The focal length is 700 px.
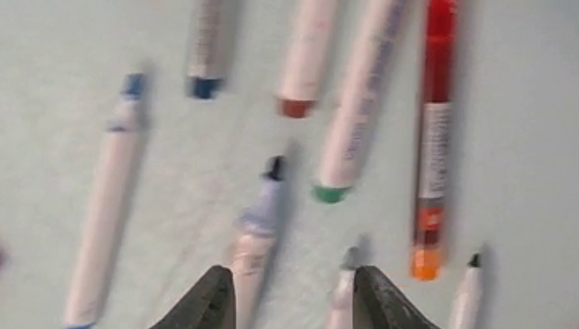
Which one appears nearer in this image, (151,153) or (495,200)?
(495,200)

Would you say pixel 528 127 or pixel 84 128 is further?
pixel 84 128

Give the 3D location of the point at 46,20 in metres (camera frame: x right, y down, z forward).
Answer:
(-0.088, -0.052, 0.255)

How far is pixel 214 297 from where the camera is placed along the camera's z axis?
11.9cm

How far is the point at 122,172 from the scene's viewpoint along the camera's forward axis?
253 millimetres

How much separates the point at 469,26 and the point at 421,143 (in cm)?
3.7

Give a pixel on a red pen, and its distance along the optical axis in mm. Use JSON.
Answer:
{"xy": [434, 83], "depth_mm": 208}

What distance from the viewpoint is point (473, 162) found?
0.216 m

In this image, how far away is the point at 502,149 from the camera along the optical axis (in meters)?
0.213

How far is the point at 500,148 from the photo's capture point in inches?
8.37

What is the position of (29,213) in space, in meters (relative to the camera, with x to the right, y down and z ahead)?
(-0.105, 0.020, 0.282)

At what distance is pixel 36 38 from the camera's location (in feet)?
0.849

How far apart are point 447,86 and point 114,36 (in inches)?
4.63

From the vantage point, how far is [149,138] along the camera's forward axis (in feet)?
0.831

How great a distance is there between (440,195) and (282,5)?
0.078 metres

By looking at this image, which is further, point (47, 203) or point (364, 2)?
point (47, 203)

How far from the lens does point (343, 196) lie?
0.765 ft

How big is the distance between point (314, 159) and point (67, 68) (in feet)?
0.324
